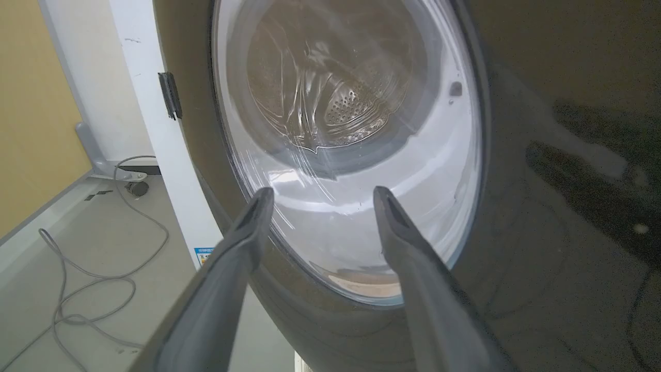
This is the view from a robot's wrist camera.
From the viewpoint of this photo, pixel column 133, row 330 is 530 mm away.
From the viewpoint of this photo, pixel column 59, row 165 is 779 mm away.
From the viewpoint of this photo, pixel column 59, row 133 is 771 mm away.
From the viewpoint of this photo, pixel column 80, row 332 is 516 mm away.
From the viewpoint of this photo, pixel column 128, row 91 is 841 mm away.
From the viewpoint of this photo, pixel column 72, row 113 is 814 mm away.
